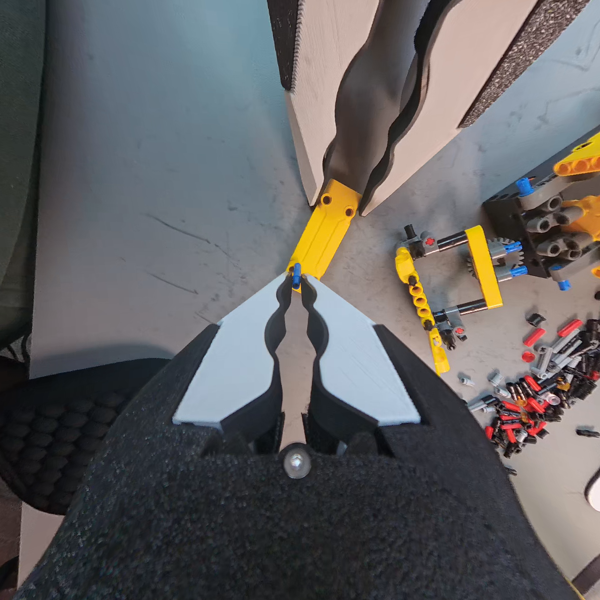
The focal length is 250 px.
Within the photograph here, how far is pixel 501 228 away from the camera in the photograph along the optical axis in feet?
0.525

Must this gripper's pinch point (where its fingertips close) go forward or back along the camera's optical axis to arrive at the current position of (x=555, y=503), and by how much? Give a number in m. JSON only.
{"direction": "forward", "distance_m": 0.096}

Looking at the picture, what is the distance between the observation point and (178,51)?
0.137 meters

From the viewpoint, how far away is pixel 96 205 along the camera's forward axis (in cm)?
15.9

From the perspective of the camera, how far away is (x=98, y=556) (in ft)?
0.131

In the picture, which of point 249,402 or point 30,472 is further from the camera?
point 30,472

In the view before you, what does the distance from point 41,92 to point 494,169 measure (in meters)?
0.269

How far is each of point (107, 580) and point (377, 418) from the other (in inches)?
2.22

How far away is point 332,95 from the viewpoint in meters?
0.100

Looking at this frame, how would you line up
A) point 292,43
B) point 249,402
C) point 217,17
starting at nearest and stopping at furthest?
point 249,402 < point 292,43 < point 217,17

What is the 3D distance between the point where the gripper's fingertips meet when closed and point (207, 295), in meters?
0.072

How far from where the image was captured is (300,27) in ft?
0.274

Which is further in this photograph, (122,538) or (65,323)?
(65,323)

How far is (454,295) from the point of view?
183mm

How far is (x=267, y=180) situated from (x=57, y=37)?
128mm

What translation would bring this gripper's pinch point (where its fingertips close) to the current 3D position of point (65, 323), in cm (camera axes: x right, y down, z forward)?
(-16.9, 3.1, 2.9)

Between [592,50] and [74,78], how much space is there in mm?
288

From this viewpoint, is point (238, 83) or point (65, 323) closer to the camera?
point (238, 83)

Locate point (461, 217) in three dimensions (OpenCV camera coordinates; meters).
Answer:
(0.107, -0.054, 0.166)

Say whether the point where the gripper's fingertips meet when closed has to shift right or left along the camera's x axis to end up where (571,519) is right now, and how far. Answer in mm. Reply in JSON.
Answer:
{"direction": "right", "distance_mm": 277}

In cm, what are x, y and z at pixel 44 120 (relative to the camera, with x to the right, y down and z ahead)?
(-14.7, -10.3, 14.4)

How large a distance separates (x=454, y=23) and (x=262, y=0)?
11.0cm

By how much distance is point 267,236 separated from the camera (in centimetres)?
16.7

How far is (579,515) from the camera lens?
0.255 m

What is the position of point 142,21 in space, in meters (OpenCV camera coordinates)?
(-0.083, -0.146, 0.132)

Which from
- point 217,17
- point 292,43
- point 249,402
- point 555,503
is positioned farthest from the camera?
point 555,503
